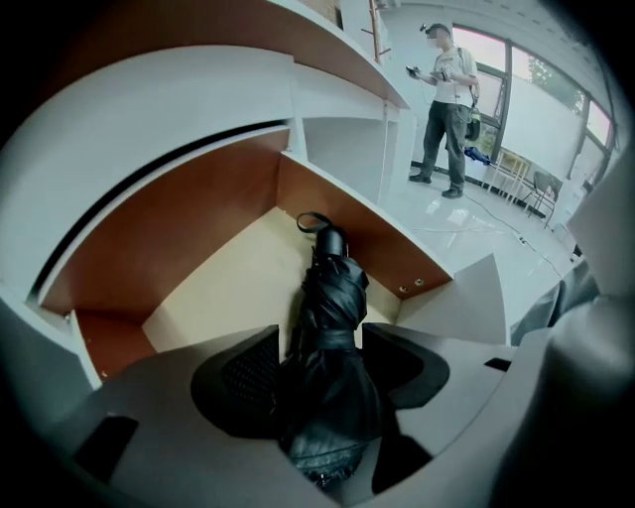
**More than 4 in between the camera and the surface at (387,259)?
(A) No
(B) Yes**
B

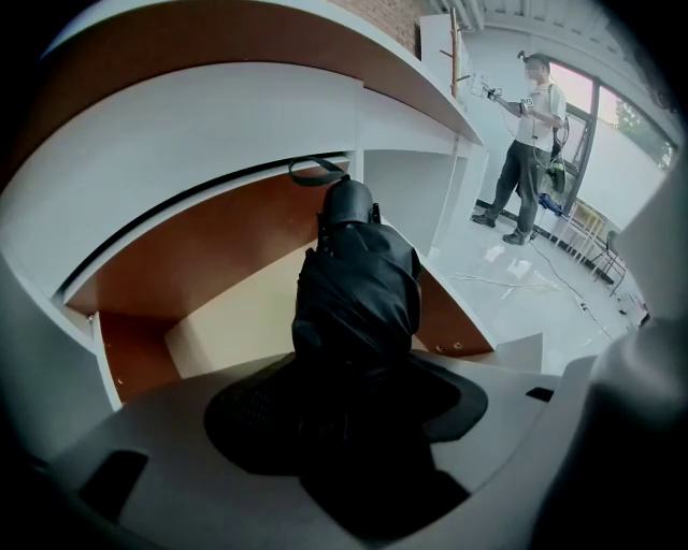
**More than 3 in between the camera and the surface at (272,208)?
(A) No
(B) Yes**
B

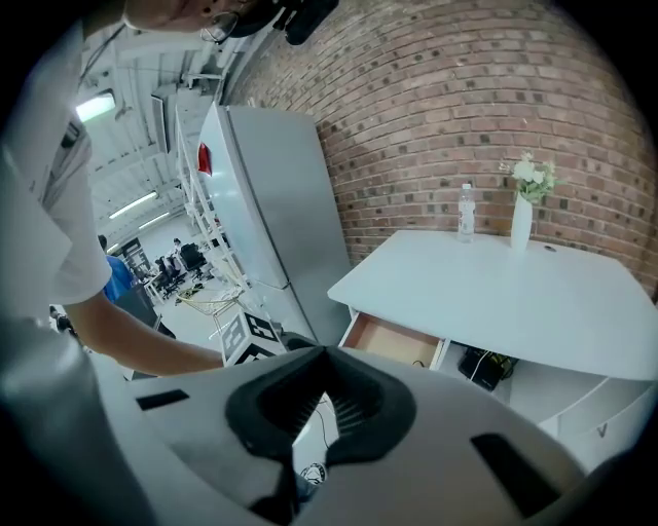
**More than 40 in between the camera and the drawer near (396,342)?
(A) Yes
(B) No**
B

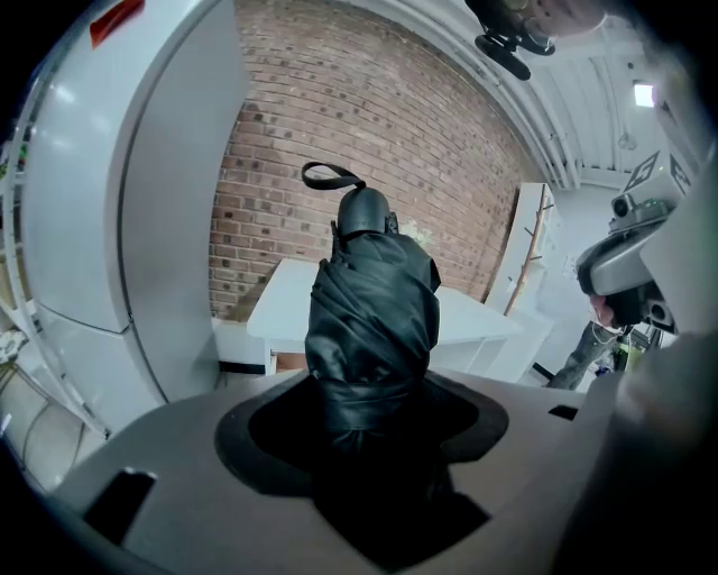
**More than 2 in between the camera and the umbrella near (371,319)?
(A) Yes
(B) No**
A

